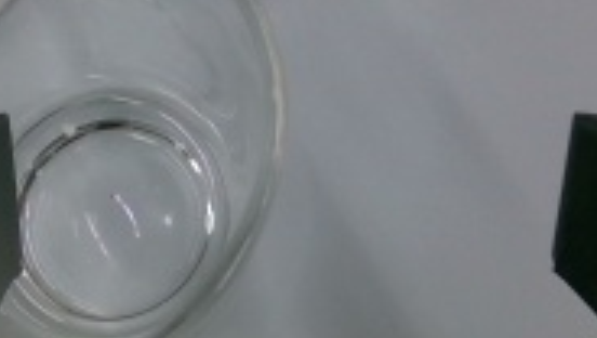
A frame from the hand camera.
range to point <517, 141>: 181 mm
point <131, 125> range from camera: 176 mm
point <514, 277> distance from viewpoint: 173 mm
point <491, 34> depth value: 188 mm
measured depth of point <543, 63>: 187 mm
Euclidean distance point <358, 60> to point <517, 141>: 44 mm
est. distance point <241, 160> to point <543, 63>: 82 mm
point <241, 160> distance from lens: 175 mm
